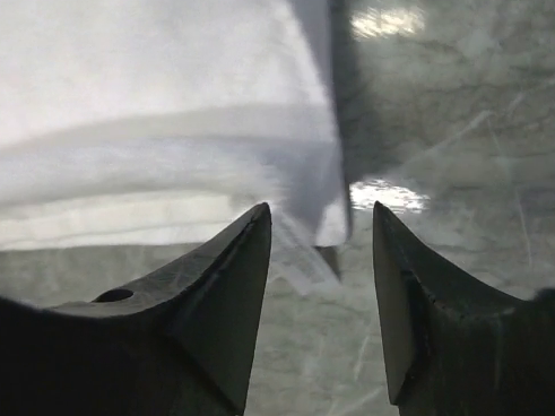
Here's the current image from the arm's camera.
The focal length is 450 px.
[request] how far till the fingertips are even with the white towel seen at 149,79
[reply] 91mm.
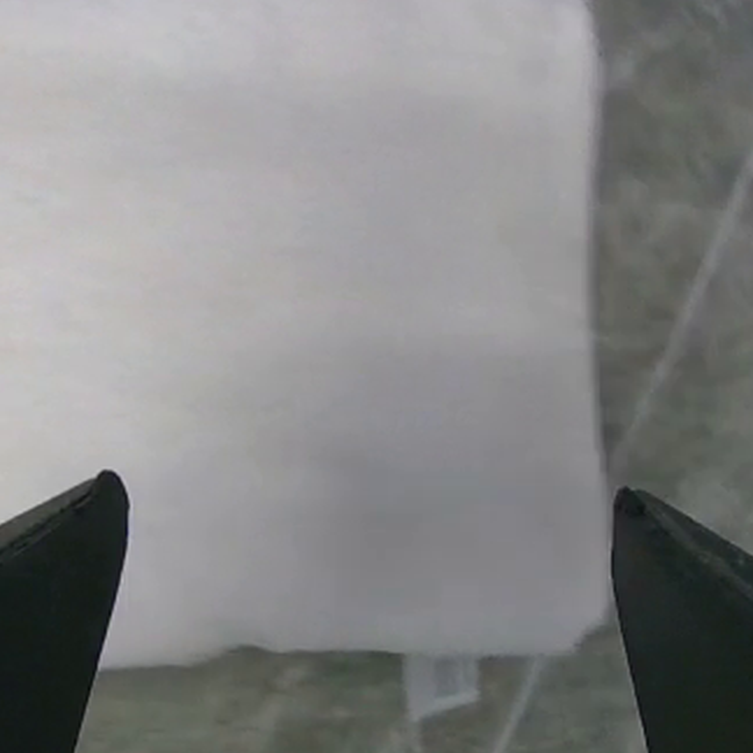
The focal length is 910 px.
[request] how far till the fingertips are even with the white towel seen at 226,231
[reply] 116mm.
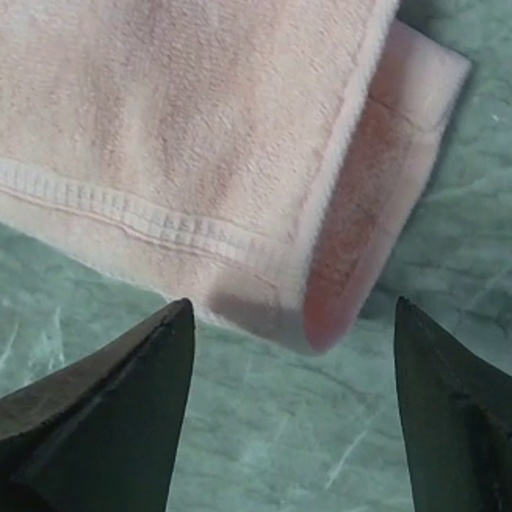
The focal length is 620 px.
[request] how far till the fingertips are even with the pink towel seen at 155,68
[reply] 49mm.
